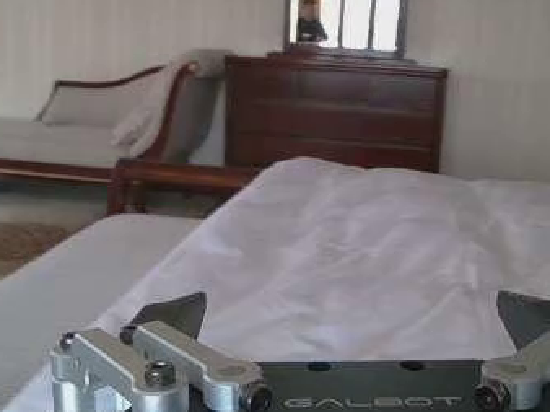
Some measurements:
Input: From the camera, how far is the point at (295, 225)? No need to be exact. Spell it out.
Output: one hundred twenty-four centimetres
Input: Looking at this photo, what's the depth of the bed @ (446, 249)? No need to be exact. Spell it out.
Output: one hundred eleven centimetres
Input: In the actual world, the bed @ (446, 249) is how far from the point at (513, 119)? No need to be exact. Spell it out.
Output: two hundred seventy-two centimetres
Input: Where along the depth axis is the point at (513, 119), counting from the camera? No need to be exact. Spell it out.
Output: three hundred fifty-five centimetres
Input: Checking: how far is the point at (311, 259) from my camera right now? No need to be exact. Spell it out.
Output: one hundred five centimetres
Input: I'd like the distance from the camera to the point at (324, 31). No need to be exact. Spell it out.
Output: three hundred sixty-one centimetres
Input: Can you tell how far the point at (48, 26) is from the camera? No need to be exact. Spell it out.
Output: three hundred eighty-nine centimetres
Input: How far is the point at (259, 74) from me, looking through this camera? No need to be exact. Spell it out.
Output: three hundred thirty-three centimetres
